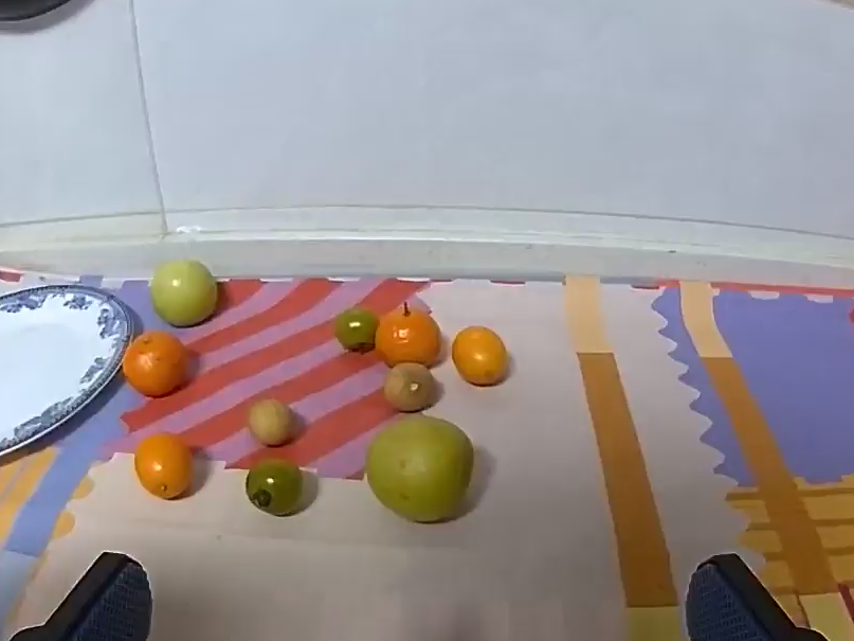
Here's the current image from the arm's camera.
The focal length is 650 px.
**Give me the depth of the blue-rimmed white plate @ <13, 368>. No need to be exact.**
41 cm or so.

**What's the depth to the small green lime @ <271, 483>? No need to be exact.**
30 cm or so.

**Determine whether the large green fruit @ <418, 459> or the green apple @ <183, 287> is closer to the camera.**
That's the large green fruit.

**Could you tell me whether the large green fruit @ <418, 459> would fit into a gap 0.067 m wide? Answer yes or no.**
Yes.

